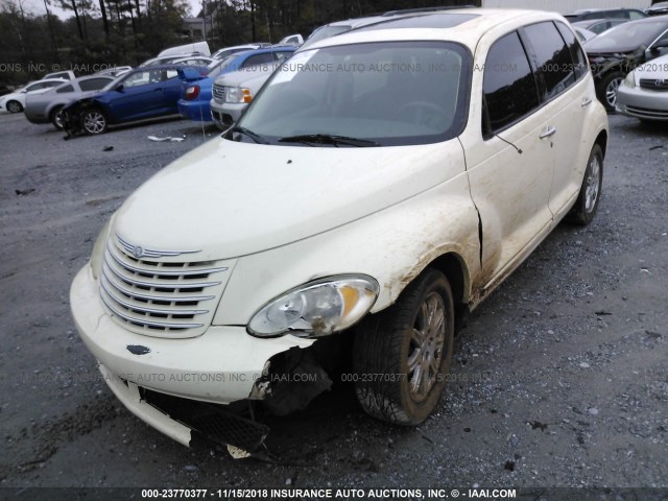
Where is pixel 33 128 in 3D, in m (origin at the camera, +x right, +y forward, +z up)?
(-9.12, 16.80, 3.70)

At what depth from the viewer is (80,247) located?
18.0 feet

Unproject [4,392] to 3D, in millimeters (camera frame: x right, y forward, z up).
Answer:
(-1929, 3236, -835)

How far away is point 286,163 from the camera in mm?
2889

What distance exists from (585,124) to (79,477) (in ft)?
14.0

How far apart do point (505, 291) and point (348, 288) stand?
2175 millimetres

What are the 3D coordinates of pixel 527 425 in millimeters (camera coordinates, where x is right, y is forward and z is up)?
(946, 2699, -854)

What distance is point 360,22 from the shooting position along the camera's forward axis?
32.0 ft

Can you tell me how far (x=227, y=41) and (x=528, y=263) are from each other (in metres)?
50.7

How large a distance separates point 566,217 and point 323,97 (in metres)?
2.74

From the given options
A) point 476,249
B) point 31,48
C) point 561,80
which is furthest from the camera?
point 31,48

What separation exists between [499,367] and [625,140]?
666 cm

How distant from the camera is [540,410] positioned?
9.16 ft

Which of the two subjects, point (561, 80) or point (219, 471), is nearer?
point (219, 471)

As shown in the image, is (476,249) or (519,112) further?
(519,112)

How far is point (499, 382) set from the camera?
3.04m

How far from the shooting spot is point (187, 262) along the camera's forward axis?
2.32 meters

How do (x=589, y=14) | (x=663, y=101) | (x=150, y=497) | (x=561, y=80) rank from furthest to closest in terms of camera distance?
(x=589, y=14) > (x=663, y=101) > (x=561, y=80) > (x=150, y=497)

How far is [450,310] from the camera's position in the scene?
285cm

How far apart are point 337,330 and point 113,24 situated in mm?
52420

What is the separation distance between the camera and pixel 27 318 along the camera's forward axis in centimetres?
411

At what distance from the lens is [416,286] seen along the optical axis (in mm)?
2500

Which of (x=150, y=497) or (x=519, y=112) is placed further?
(x=519, y=112)
